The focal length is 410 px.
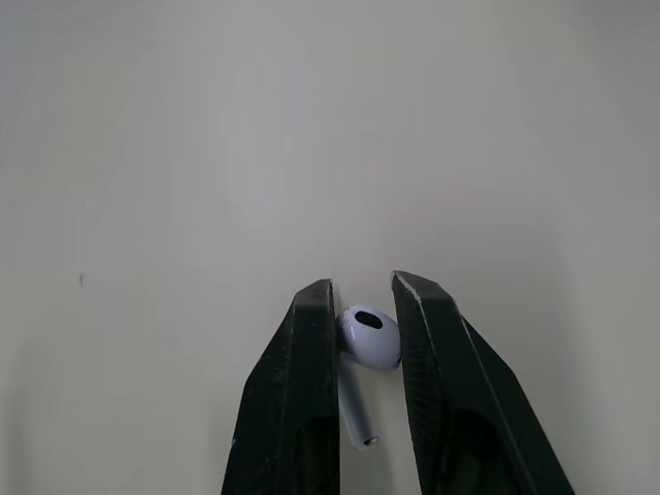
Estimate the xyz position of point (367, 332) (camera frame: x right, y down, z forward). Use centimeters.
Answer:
(0.8, 1.8, 8.8)

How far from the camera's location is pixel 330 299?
82 mm

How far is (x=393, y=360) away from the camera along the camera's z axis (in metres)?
0.087

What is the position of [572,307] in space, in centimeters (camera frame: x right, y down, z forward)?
(6.6, 1.6, 10.9)

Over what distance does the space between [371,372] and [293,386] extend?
0.041m

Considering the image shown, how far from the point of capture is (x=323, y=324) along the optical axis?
74mm

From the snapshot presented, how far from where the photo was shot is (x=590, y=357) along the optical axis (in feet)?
0.347

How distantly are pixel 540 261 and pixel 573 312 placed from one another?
16 millimetres

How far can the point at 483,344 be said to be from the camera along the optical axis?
7.1 centimetres

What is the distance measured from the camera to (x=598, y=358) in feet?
0.346

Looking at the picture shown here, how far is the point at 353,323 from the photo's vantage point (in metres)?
0.089

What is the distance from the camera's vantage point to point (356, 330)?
0.088 m

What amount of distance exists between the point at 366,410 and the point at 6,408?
0.107 metres

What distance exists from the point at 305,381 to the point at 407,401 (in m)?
0.028

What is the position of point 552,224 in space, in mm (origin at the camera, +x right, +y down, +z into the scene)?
(63, -7, 114)

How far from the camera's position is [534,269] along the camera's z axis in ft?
0.365
